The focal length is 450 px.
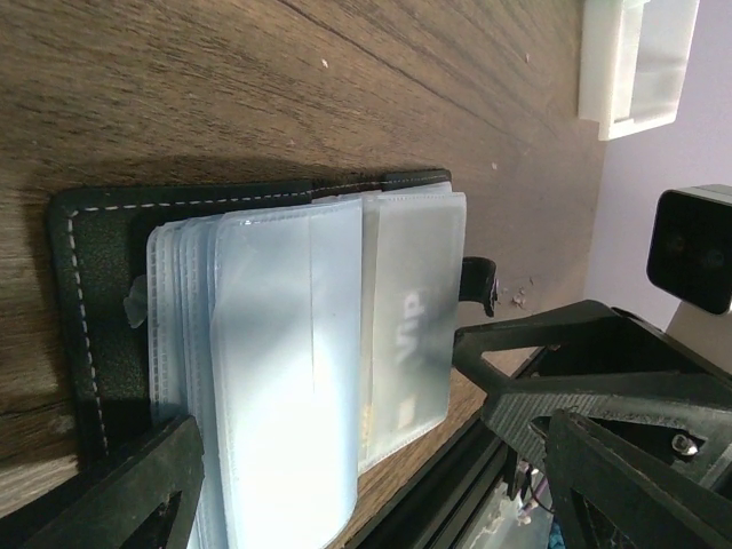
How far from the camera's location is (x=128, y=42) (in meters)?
0.078

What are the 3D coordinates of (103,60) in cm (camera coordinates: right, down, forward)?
(-4.5, -3.7, 7.5)

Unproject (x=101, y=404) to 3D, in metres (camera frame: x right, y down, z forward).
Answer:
(-0.049, 0.023, 0.080)

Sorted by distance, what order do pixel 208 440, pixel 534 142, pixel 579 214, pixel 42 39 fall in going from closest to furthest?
1. pixel 42 39
2. pixel 208 440
3. pixel 534 142
4. pixel 579 214

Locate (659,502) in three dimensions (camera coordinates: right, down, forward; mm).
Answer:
(38, 29, 58)

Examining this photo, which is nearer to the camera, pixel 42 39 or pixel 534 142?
pixel 42 39

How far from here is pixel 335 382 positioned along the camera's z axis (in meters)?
0.118

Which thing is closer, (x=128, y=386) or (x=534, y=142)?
(x=128, y=386)

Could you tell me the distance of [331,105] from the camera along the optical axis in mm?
126

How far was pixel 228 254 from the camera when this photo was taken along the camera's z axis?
3.27 inches

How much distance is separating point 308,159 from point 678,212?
14.9 cm

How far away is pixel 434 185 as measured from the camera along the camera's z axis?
0.594ft

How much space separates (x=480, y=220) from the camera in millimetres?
245

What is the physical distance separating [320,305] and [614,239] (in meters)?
0.695

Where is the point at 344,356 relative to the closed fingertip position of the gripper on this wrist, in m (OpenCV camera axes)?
(-0.008, -0.014, 0.026)

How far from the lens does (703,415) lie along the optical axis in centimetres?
13.7

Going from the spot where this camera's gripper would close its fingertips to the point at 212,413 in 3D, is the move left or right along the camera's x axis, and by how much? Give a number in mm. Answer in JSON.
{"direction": "left", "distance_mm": 32}

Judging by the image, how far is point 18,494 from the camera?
0.075 meters

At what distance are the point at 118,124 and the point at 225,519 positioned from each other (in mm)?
83

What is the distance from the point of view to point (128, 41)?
0.257ft

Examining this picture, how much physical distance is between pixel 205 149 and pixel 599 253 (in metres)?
0.717

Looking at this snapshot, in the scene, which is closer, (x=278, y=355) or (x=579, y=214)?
(x=278, y=355)

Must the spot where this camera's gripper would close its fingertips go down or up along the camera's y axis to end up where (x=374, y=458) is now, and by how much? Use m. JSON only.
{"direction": "down", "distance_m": 0.028}

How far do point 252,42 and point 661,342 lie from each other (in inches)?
7.10

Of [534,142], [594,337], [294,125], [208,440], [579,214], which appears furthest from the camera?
[579,214]

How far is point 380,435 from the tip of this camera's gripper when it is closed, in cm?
6.5

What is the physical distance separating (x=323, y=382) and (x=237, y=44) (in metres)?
0.081
